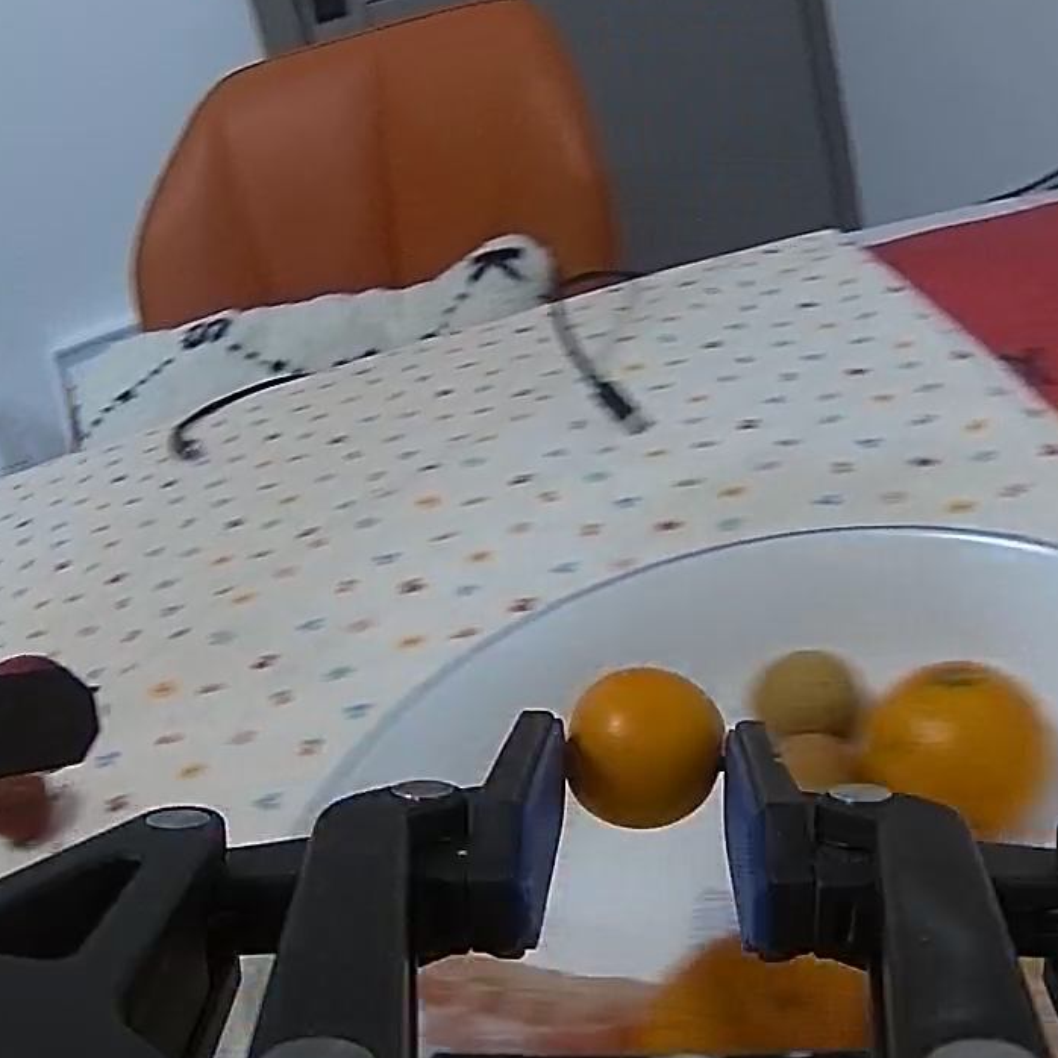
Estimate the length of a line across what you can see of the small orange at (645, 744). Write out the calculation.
Actual span ≈ 1.9 cm
Edge pixels: (645, 669), (645, 828)
Apparent span = 828 - 669 = 159 px
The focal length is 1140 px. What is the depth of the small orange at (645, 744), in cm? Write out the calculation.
Distance = focal length · actual span / apparent span = 1140 · 1.9 / 159 = 13.6 cm
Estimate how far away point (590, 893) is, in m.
0.232
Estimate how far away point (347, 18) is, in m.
1.583
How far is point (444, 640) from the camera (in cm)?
34.3
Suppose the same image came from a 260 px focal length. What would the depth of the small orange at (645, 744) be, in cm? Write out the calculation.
Distance = focal length · actual span / apparent span = 260 · 1.9 / 159 = 3.1 cm
